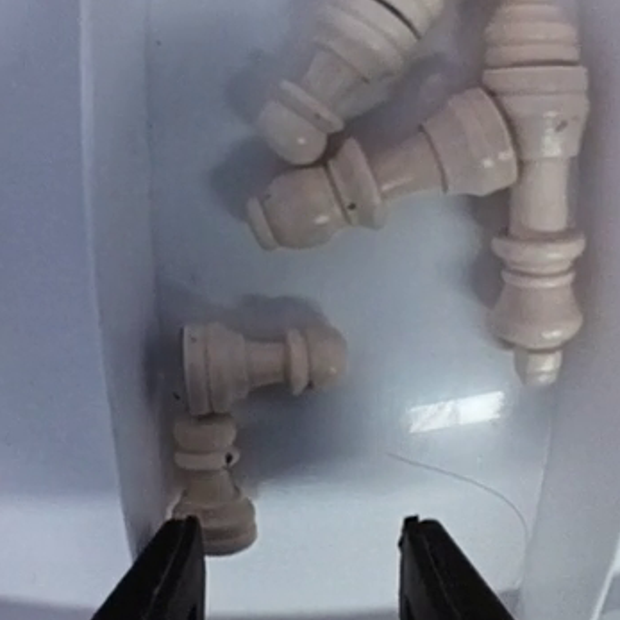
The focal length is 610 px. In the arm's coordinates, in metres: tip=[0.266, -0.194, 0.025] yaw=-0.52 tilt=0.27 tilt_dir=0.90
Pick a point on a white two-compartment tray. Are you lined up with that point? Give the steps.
White two-compartment tray: at (25, 27)
Where the gripper would land: (298, 482)
Offset right in the picture ≈ -0.048 m
Offset up in the picture ≈ 0.088 m
Picture right, in the arm's axes = (cos(yaw), sin(yaw)) = (cos(-0.52), sin(-0.52)) = (0.868, -0.497)
Picture up, in the arm's axes = (-sin(yaw), cos(yaw)) = (0.497, 0.868)
Move = offset right × picture right + offset up × picture up = -0.048 × (0.868, -0.497) + 0.088 × (0.497, 0.868) = (0.002, 0.100) m
Goal = tip + move = (0.266, -0.194) + (0.002, 0.100) = (0.268, -0.094) m
Distance to move = √(0.002² + 0.100²) = 0.100 m
Lined up (within 0.02 m)? 0.100 ≥ 0.02, so no
